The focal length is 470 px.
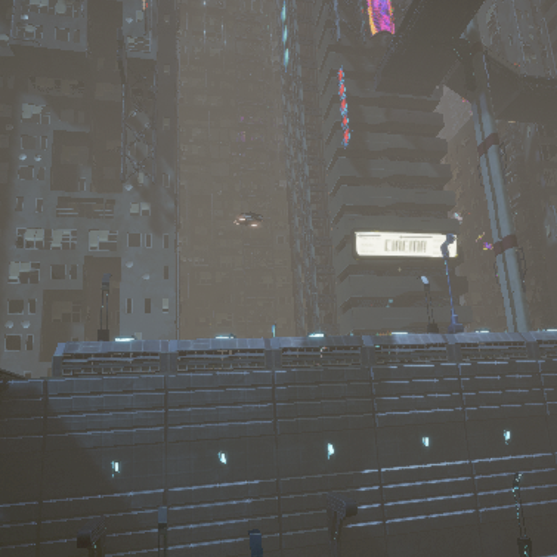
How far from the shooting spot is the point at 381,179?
46900mm

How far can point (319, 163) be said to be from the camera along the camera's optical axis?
5069 centimetres

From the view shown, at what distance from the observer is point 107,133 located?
5090 centimetres

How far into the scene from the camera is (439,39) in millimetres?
42390

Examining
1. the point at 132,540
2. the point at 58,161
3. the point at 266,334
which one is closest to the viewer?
the point at 132,540

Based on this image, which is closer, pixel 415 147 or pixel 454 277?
pixel 454 277

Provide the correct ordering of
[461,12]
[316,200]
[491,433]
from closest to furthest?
[491,433] → [461,12] → [316,200]

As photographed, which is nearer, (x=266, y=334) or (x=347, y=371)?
(x=347, y=371)

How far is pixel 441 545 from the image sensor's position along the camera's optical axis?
2593cm

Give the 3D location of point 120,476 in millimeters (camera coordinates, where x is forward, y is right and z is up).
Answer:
(24490, -8174, -10386)

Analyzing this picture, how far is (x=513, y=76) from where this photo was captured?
4450 centimetres

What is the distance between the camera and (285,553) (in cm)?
2455

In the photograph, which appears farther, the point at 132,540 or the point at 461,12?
the point at 461,12

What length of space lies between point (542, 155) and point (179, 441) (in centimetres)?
4709

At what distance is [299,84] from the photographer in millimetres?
53165

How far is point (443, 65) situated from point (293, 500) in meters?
41.3

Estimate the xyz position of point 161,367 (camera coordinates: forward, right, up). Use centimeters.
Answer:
(2678, -649, -508)

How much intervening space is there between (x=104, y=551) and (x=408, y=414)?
1795cm

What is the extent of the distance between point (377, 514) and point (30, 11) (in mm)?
49904

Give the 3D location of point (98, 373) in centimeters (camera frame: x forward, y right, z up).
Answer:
(2836, -1058, -569)

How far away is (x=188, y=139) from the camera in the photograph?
75.4m

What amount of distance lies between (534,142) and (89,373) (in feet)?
164

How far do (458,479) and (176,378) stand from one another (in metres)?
17.8
